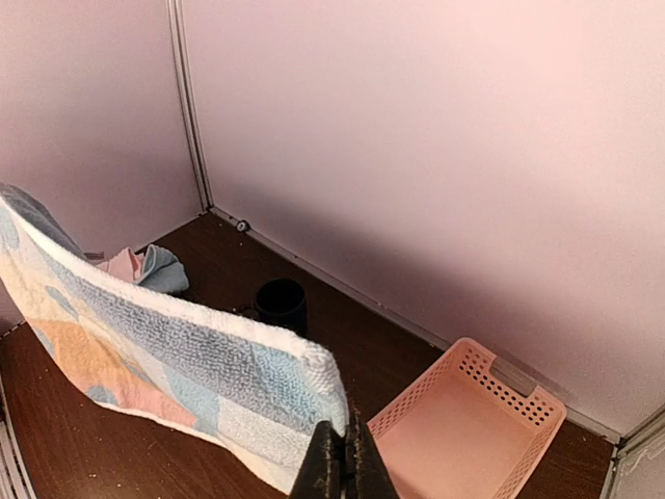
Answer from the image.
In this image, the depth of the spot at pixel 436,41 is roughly 39.2 cm.
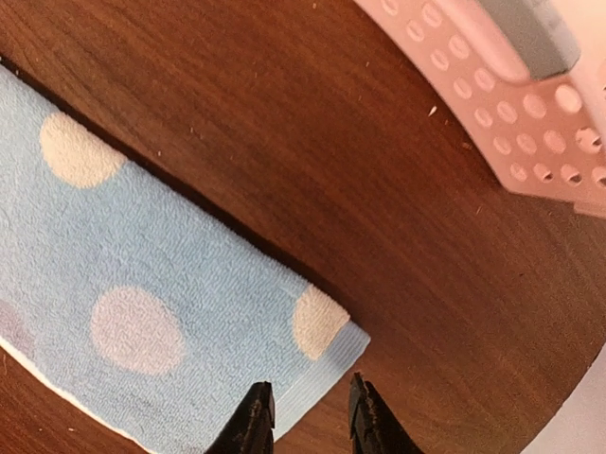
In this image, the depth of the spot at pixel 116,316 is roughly 12.4 cm.
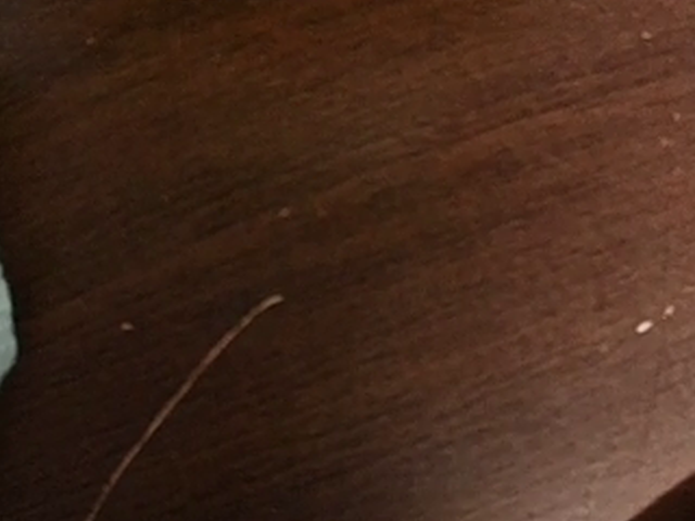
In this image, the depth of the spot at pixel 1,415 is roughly 9.4 cm.
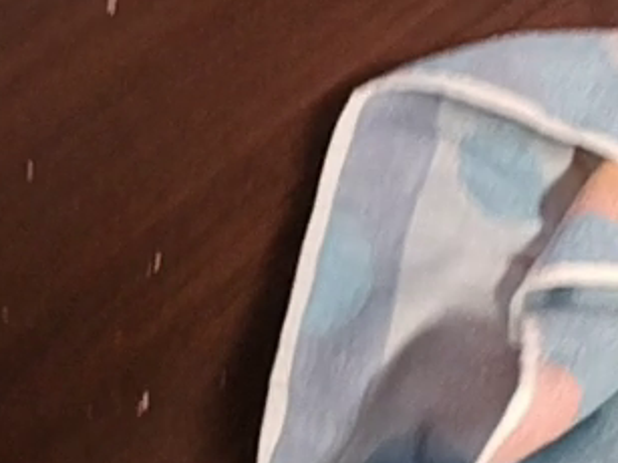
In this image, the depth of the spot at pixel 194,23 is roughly 26.3 cm.
